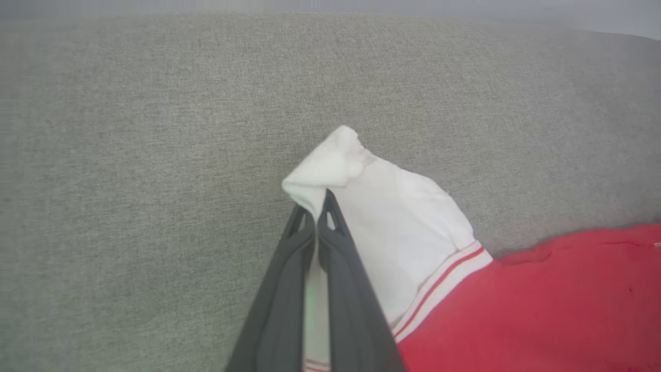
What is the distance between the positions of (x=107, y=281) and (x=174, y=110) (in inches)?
4.34

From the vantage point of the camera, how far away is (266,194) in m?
0.164

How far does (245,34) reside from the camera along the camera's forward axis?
0.645 ft

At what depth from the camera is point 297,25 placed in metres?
0.208

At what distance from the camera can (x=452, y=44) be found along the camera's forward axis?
0.768 ft

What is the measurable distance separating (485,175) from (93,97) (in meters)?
0.287

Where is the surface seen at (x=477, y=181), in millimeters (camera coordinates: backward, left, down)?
(-197, -116, 4)

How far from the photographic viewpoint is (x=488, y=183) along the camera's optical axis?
199 millimetres

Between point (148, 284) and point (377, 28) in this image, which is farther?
point (377, 28)

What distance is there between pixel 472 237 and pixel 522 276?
0.175 ft

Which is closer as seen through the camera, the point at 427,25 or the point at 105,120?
the point at 105,120

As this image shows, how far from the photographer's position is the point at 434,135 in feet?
0.656

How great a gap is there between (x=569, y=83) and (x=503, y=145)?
13.1 centimetres

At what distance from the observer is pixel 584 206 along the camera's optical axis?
21.5 centimetres

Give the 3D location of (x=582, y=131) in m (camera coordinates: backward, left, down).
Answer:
(-0.237, -0.247, -0.044)

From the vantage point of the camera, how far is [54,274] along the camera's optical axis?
133 millimetres

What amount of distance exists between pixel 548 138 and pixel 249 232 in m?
0.266

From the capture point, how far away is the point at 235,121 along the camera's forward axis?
173 mm

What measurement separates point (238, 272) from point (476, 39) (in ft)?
0.951

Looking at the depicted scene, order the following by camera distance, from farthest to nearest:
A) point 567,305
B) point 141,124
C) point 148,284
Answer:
point 567,305, point 141,124, point 148,284

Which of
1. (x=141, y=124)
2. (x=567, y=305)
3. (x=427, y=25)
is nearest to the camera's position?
(x=141, y=124)

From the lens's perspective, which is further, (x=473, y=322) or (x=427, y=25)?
(x=427, y=25)

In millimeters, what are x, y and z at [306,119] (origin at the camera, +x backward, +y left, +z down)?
(-183, 16, -42)
